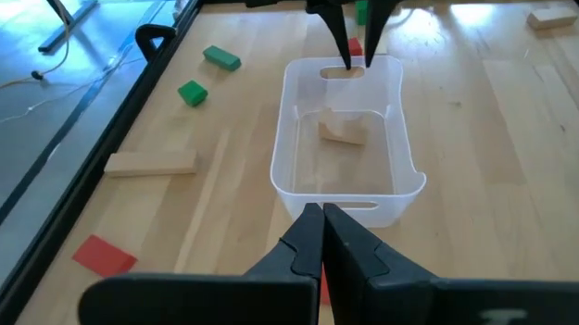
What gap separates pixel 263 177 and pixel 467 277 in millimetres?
240

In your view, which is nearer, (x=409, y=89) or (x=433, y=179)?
(x=433, y=179)

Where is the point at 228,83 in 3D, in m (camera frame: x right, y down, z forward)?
(-0.100, -0.129, 0.493)

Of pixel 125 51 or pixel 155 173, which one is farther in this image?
pixel 125 51

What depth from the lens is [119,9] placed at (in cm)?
276.3

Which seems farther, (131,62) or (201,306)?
(131,62)

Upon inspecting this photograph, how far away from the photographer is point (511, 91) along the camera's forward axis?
0.413 meters

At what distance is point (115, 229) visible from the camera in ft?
1.158

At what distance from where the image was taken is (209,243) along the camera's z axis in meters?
0.329

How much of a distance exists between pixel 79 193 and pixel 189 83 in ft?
0.706

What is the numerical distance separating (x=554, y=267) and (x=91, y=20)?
341.3 cm

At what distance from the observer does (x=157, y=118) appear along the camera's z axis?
462 millimetres

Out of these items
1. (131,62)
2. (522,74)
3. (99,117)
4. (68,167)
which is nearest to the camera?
(522,74)

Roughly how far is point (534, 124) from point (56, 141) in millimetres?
2164

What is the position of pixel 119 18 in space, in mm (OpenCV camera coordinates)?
(-1500, -1264, 2650)

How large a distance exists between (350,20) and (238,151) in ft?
1.171

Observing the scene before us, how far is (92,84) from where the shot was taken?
6.786 feet

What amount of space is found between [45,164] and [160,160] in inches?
67.04

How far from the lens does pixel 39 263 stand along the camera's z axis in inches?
12.82

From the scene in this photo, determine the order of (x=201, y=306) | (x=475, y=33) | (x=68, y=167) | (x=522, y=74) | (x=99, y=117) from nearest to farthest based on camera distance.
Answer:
1. (x=201, y=306)
2. (x=522, y=74)
3. (x=475, y=33)
4. (x=68, y=167)
5. (x=99, y=117)

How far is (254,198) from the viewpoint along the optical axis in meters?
0.357

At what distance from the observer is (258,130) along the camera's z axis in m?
0.424

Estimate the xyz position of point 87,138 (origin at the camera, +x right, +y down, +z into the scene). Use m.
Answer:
(-1.161, -0.138, 1.730)
